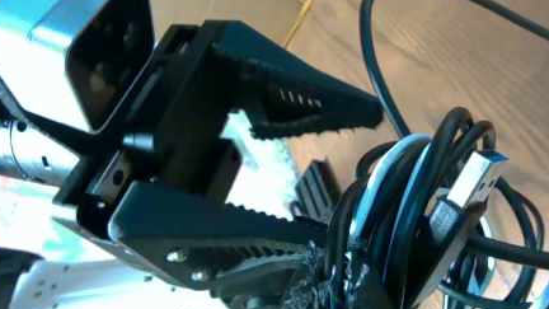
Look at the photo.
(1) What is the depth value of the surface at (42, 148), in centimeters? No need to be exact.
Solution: 19 cm
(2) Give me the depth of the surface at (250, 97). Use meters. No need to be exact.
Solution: 0.19 m
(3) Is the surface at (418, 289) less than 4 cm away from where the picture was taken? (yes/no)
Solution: no
